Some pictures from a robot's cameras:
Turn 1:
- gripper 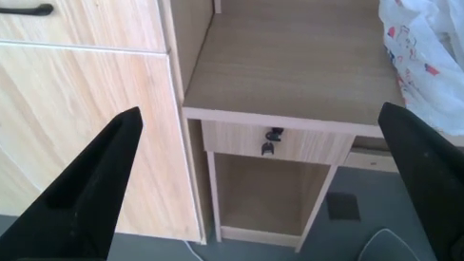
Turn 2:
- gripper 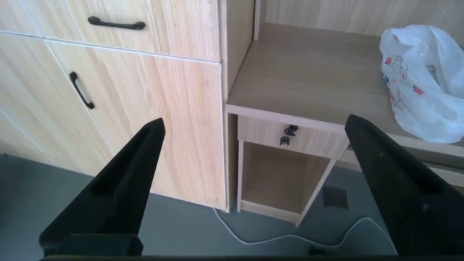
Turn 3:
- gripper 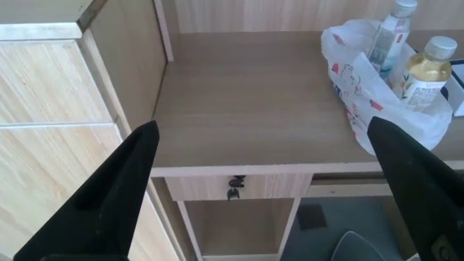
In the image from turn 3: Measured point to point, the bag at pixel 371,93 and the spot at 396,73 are 19.4 centimetres apart.
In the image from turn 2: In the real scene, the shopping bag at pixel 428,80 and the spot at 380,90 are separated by 14.4 centimetres, point to point.
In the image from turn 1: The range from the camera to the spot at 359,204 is 119.0 centimetres.
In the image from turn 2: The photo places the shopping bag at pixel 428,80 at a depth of 47.8 centimetres.
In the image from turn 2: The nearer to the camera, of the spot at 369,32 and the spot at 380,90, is the spot at 380,90.
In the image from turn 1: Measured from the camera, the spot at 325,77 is 61.0 centimetres away.
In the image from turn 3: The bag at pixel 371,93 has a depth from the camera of 44.8 centimetres.
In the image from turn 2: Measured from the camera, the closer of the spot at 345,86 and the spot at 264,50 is the spot at 345,86.
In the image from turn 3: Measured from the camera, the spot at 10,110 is 39.5 centimetres away.
